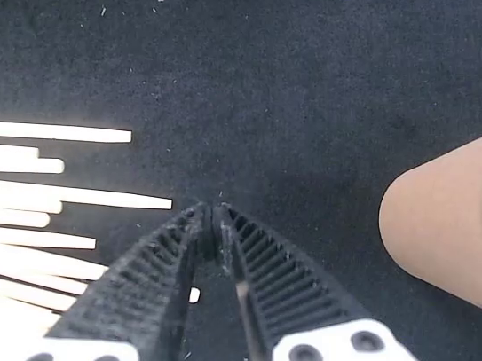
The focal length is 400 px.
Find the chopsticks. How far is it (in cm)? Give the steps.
Pixel: (20, 167)
Endpoints: (14, 172), (16, 145)
Apparent size = √((16 - 14)² + (172 - 145)²) = 27 px
Actual size ≈ 1.1 cm
Depth = focal length · actual size / apparent size = 400 · 1.1 / 27 = 16.3 cm
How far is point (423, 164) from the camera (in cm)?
16.6
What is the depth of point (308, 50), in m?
0.184
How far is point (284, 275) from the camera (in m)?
0.098
